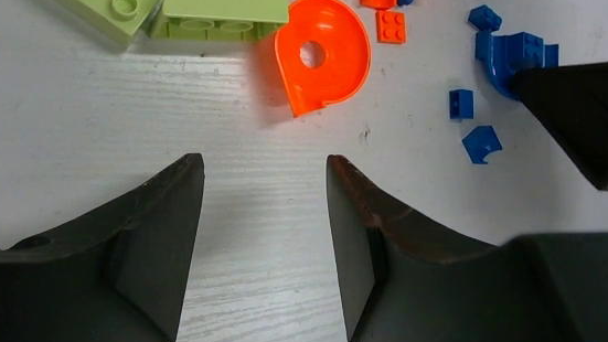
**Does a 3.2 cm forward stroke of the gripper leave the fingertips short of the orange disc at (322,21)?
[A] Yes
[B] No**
[A] Yes

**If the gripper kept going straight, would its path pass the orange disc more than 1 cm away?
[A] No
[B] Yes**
[B] Yes

